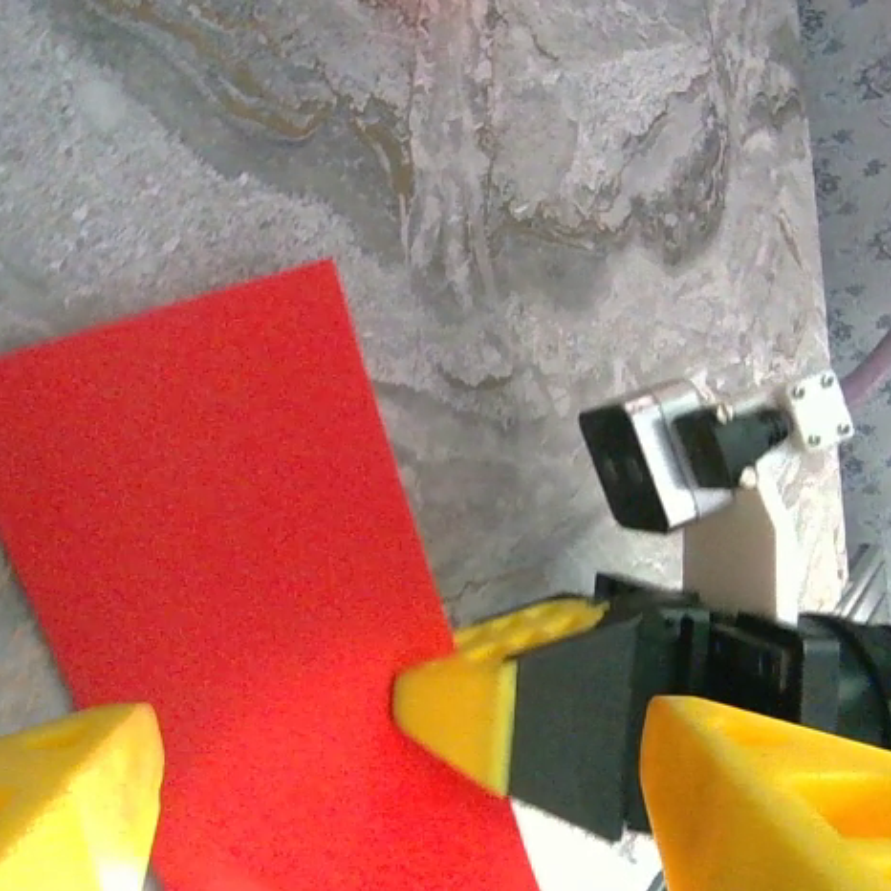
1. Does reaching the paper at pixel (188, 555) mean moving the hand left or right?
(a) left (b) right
a
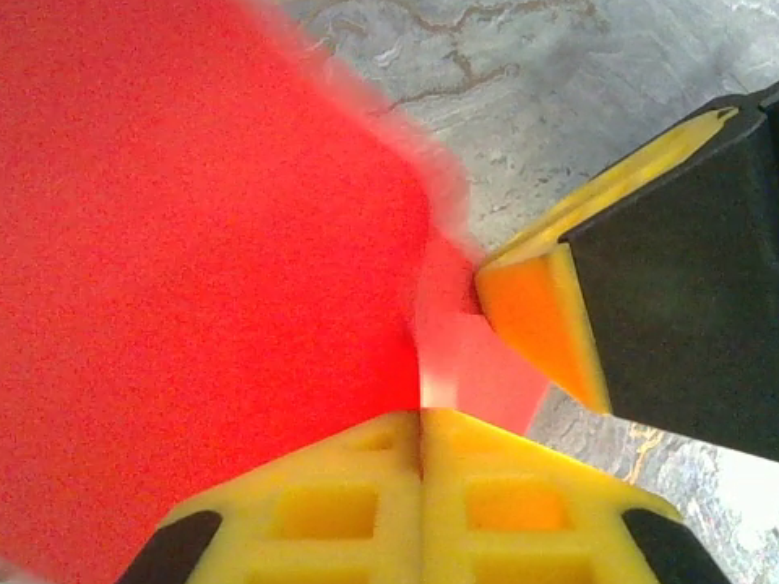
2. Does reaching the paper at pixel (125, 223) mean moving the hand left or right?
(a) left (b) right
a
